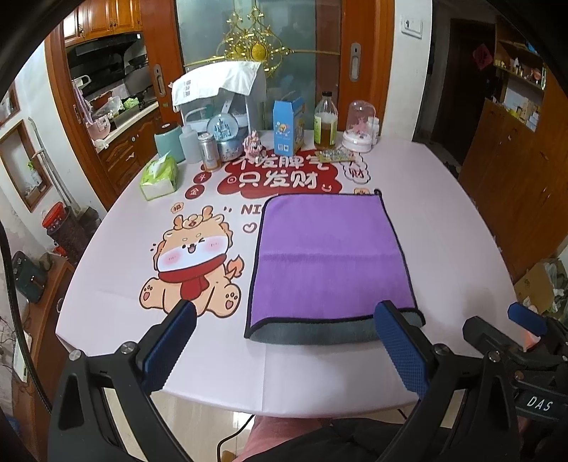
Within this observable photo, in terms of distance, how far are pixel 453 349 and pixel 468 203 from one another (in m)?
0.496

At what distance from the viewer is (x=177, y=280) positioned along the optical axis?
38.4 centimetres

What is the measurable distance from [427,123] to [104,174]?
3977 millimetres

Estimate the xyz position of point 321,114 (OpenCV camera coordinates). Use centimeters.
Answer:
(11.7, -38.8, 58.4)

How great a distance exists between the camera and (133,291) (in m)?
0.365

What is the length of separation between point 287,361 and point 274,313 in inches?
3.18

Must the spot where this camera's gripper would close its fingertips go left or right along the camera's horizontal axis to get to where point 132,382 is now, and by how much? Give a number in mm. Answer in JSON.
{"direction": "left", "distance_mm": 49}

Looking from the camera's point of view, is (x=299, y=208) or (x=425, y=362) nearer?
(x=425, y=362)

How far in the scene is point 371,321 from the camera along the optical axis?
31.2 centimetres

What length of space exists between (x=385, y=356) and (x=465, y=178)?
2285 millimetres

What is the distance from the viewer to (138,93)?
139.5 cm

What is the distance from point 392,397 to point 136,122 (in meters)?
2.134

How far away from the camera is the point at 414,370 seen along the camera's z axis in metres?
0.064

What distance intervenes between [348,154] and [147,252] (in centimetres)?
65.0

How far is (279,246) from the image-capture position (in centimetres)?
42.3

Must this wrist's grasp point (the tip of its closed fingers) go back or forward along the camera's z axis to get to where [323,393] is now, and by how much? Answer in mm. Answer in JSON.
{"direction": "forward", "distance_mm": 125}

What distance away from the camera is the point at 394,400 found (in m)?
0.234

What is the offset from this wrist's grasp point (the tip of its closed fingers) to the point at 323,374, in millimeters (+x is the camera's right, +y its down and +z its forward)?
(61, 161, 145)

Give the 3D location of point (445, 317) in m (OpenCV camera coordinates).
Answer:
(0.304, 0.143, 0.306)

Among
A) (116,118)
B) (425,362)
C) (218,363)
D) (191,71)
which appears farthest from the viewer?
(116,118)

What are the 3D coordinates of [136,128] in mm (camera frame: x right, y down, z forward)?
(-1217, -939, 1335)

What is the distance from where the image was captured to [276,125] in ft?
1.903

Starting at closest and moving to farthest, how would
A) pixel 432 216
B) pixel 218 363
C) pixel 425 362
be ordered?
pixel 425 362 < pixel 218 363 < pixel 432 216

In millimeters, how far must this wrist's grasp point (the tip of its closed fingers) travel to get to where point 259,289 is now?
244

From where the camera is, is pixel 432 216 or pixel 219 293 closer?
pixel 219 293

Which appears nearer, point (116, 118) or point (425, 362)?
point (425, 362)

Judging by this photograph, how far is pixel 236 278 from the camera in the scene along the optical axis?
385mm
